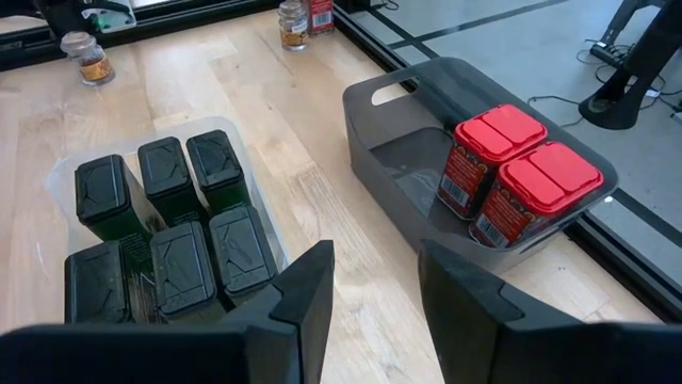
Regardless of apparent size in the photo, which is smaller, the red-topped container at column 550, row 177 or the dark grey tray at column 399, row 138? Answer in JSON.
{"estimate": "red-topped container"}
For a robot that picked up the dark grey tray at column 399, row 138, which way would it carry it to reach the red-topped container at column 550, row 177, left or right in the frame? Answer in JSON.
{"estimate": "right"}
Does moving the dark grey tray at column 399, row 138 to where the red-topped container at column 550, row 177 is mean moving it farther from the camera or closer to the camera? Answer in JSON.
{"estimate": "closer"}
